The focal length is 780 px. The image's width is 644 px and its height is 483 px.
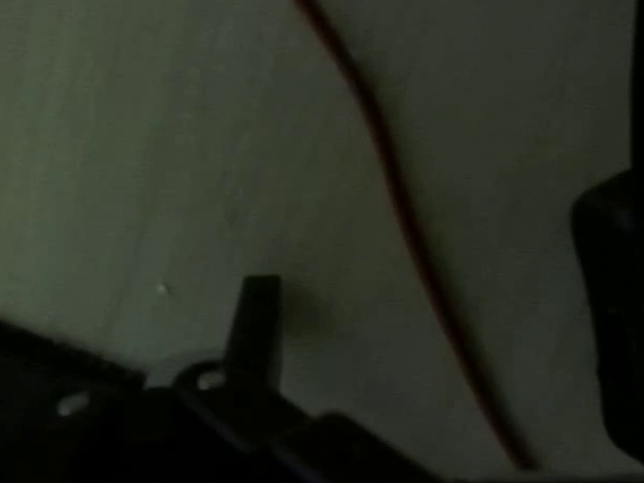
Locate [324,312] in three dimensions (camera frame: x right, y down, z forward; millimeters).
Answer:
(1, 15, 159)

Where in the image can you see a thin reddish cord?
(380, 128)

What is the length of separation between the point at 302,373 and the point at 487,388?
1.55 inches

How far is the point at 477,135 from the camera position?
0.145m

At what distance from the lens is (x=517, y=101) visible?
0.142 m

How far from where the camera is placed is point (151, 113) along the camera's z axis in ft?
0.478

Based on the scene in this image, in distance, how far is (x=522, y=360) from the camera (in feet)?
0.530

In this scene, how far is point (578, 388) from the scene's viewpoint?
0.537ft

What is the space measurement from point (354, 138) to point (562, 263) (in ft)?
0.161

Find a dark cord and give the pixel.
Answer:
[641, 76]

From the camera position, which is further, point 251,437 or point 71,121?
point 71,121

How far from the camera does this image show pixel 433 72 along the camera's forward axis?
141mm

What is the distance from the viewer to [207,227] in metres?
0.153

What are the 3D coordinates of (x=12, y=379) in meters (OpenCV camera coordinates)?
(-0.064, 0.028, 0.164)

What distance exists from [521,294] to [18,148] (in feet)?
0.335

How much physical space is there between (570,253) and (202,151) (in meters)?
0.075

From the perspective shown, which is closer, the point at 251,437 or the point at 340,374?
the point at 251,437

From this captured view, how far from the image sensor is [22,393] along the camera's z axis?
0.542 feet
